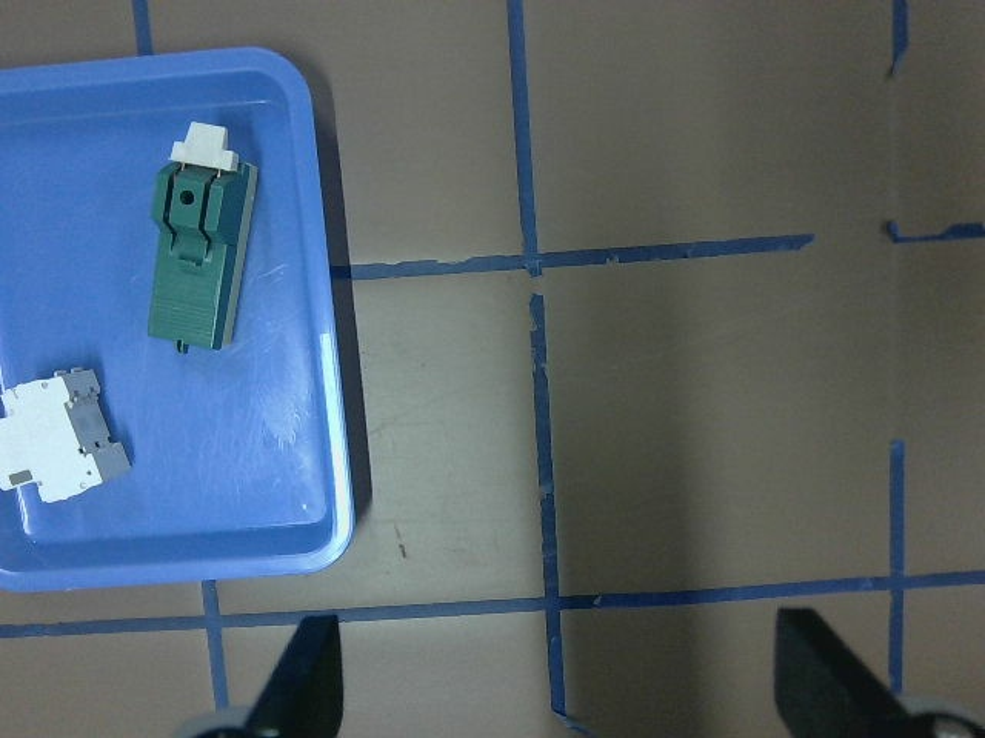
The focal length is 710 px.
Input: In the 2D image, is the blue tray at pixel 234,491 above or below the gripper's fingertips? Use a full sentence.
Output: In the 2D image, the blue tray at pixel 234,491 is above the gripper's fingertips.
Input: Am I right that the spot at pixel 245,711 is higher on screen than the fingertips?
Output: No.
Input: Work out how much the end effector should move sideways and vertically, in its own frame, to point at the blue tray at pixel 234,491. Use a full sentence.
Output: The gripper should go 0.195 m to the left and 0.062 m down.
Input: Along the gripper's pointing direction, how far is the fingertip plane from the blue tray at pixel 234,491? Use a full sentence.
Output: The along-axis distance from the fingertips to the blue tray at pixel 234,491 works out to 0.324 m.
